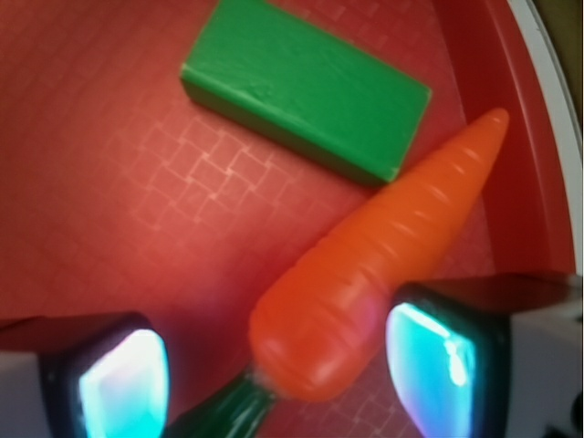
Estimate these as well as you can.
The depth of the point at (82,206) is 11.8 centimetres.
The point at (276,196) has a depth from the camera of 12.2 centimetres.
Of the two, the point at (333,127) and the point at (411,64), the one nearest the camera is the point at (333,127).
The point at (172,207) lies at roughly 12.0 centimetres from the camera.
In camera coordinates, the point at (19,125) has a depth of 11.7 centimetres.
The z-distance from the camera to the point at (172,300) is 11.8 centimetres.
